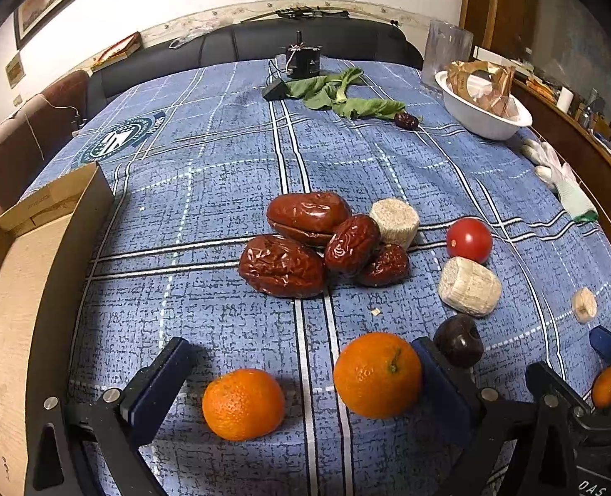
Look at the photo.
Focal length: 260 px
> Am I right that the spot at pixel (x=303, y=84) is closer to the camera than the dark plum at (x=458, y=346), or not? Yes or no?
No
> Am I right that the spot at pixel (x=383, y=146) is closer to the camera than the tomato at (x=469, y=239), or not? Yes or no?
No
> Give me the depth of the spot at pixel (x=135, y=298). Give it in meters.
0.122 m
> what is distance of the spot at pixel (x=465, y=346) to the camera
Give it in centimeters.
9.0 cm
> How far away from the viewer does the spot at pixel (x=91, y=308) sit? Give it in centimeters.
11.5 cm
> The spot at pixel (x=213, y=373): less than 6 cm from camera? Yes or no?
No
